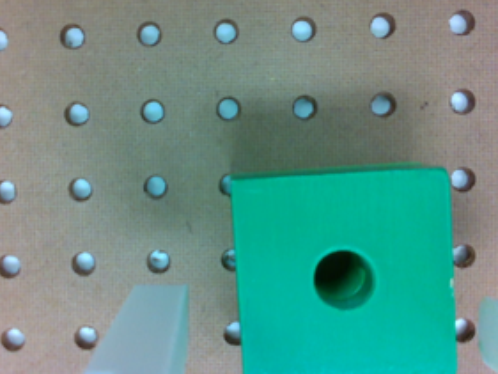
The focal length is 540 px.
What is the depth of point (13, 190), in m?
0.183
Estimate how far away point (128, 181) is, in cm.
18.1
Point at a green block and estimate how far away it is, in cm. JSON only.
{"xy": [344, 249], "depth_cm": 15.1}
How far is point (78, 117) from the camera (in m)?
0.182
